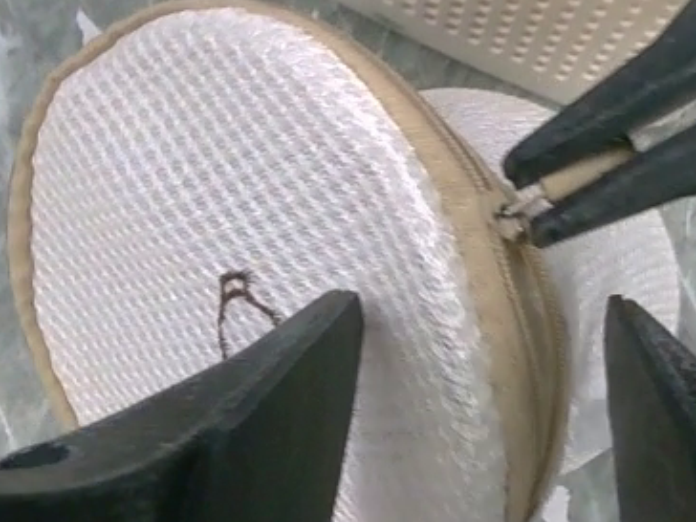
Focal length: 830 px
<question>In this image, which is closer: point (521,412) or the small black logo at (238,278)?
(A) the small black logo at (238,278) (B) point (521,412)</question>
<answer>(B) point (521,412)</answer>
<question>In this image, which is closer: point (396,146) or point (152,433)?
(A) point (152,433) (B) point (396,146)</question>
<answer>(A) point (152,433)</answer>
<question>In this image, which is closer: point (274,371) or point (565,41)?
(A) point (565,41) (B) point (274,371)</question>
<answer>(B) point (274,371)</answer>
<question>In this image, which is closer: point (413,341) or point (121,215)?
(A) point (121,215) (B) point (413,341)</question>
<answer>(B) point (413,341)</answer>
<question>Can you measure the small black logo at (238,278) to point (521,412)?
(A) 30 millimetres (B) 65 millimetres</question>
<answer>(B) 65 millimetres</answer>
